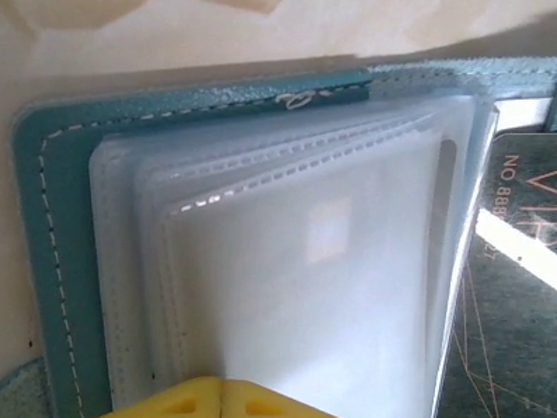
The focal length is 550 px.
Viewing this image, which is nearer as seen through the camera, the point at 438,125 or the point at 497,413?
the point at 438,125

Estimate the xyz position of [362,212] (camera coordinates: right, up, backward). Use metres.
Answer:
(0.014, -0.001, -0.093)

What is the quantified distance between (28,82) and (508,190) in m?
0.09

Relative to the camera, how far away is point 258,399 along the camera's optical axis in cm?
8.3

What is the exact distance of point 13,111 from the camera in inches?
2.70

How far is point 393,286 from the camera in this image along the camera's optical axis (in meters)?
0.10

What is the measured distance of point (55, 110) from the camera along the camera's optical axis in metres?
0.07

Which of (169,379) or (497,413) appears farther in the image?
(497,413)

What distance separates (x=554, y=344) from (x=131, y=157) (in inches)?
4.08

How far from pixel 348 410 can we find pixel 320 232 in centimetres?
4.2

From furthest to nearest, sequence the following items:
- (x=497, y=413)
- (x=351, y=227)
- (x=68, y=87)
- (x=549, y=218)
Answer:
1. (x=497, y=413)
2. (x=549, y=218)
3. (x=351, y=227)
4. (x=68, y=87)

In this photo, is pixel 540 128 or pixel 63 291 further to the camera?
pixel 540 128

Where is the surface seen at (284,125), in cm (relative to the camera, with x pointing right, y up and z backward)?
(0.1, 1.2, -8.3)

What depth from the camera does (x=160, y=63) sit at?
7.7 cm

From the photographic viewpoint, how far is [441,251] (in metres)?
0.11

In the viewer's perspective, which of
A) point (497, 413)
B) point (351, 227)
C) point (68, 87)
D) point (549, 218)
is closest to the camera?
point (68, 87)

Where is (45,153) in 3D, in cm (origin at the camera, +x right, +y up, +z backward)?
(-3.1, 0.7, -7.0)

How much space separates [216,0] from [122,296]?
4.5cm

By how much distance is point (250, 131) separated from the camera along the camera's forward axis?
80 mm

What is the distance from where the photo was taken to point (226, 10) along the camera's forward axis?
0.259 ft

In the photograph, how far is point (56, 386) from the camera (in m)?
0.08

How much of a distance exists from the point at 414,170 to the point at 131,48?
5.1cm
